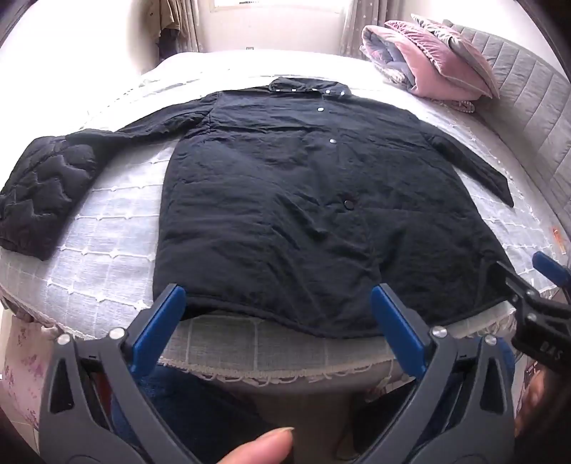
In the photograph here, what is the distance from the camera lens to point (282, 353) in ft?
0.641

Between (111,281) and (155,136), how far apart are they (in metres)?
0.325

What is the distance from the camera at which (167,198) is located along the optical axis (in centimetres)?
28.9

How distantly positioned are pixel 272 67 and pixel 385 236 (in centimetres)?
95.9

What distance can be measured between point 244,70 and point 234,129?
2.062ft

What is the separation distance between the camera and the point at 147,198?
1.046 feet

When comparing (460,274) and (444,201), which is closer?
(460,274)

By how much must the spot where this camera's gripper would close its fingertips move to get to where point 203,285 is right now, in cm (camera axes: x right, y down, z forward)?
(-7.3, 2.3, 7.4)

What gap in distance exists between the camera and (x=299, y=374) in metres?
0.183

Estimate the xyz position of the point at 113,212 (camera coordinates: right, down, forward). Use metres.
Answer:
(-0.279, -0.025, 0.299)

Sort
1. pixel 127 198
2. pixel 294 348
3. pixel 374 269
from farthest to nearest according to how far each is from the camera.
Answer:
pixel 127 198 → pixel 374 269 → pixel 294 348

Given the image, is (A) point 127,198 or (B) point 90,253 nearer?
(B) point 90,253

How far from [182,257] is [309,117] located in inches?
16.26

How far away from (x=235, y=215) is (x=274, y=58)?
117.6cm

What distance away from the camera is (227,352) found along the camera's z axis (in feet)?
0.633

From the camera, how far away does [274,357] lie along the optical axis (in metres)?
0.192

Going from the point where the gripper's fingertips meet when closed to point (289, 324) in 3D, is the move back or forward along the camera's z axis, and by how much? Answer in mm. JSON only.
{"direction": "forward", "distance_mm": 64}

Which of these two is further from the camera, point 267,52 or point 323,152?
point 267,52

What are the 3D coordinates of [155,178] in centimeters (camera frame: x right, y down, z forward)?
(-21.9, -8.8, 34.7)

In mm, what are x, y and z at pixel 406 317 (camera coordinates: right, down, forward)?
(62, 43, 85)

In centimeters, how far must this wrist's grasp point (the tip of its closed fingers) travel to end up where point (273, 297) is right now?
8.6

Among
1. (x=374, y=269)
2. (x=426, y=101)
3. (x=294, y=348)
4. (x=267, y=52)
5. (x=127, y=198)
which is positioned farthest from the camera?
(x=267, y=52)

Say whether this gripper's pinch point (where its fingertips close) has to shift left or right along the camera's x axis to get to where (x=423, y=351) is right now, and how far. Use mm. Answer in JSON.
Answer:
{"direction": "right", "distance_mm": 59}

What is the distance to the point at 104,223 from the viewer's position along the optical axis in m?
0.285

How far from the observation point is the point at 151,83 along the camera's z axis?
71.4 centimetres

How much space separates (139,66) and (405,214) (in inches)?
99.43

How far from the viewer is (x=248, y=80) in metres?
0.691
